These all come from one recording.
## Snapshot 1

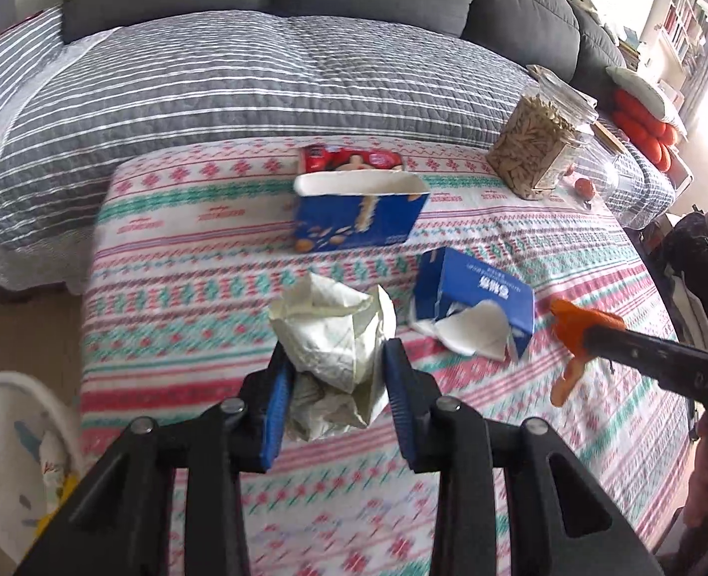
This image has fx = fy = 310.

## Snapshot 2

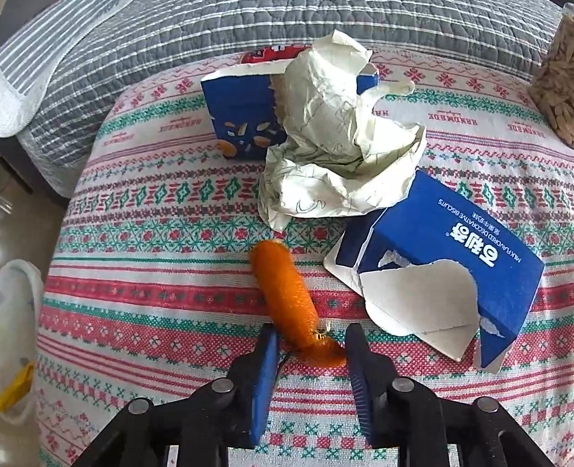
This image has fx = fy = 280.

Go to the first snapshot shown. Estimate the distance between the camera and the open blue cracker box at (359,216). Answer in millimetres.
203 millimeters.

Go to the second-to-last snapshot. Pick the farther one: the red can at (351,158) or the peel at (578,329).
The red can is deeper.

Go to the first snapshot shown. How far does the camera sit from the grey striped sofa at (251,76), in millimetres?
259 millimeters, roughly.

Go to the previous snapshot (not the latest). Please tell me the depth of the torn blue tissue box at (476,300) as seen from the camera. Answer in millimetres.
Roughly 212 millimeters.

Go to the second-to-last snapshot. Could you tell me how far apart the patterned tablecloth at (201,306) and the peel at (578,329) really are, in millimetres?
243 millimeters

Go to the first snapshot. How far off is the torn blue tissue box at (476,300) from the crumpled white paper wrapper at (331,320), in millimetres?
roughly 150 millimeters

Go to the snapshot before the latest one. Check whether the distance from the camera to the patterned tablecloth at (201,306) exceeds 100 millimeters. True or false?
True.

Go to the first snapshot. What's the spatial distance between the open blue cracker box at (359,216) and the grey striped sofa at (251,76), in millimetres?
About 218 millimeters.

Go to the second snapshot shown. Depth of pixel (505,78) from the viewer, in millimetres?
It's roughly 186 millimeters from the lens.

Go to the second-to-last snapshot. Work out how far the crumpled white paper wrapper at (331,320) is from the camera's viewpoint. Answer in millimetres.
It's roughly 97 millimeters from the lens.

